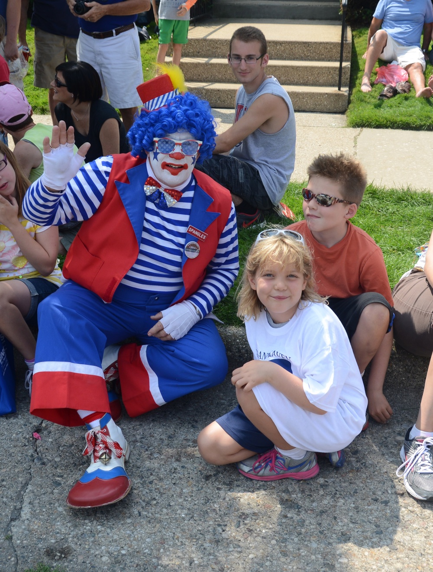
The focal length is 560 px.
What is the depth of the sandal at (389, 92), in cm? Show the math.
Edges: (379, 93), (397, 93)
Physical span ≈ 20.3 cm
Span in the image = 397 - 379 = 18 px
Distance = focal length * physical span / span in the image = 560 * 20.3 / 18 = 631.6 cm
